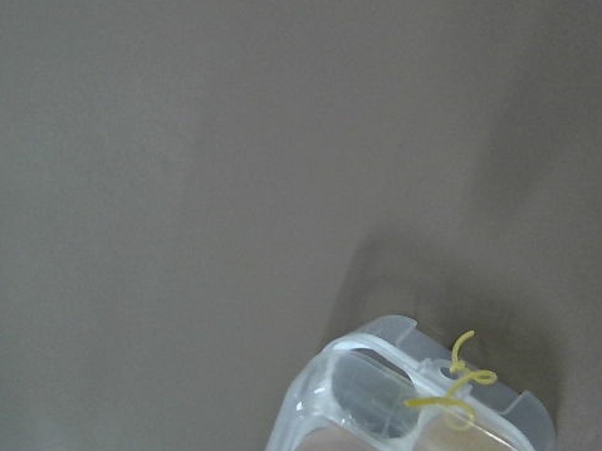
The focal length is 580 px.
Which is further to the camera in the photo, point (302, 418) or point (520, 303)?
point (302, 418)

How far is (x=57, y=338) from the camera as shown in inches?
17.11

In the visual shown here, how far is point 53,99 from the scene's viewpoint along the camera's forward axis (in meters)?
0.381

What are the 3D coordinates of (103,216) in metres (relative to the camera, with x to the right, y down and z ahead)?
(-0.126, -0.006, 0.374)

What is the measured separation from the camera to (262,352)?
0.317 m

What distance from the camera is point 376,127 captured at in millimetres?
253

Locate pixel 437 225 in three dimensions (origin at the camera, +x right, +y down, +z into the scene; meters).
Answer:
(0.058, 0.000, 0.245)

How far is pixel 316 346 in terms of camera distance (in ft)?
0.969

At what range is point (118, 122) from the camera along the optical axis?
0.349 meters

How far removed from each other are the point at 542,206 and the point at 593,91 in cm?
4.5

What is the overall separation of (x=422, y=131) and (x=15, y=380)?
411 millimetres

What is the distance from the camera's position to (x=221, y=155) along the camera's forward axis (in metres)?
0.307

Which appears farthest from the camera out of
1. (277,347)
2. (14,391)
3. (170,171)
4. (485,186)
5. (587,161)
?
(14,391)

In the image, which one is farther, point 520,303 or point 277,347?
point 277,347

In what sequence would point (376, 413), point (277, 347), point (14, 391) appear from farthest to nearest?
1. point (14, 391)
2. point (277, 347)
3. point (376, 413)

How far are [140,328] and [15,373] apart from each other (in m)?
0.177

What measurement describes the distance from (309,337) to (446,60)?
0.149 m

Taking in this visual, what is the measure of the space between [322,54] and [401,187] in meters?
0.070

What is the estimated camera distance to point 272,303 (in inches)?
12.09

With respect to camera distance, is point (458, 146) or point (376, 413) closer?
point (458, 146)

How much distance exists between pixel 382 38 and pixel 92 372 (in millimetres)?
311

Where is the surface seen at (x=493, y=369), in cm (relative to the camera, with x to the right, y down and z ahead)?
(8.1, 6.1, 24.3)

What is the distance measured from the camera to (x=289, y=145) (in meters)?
0.281
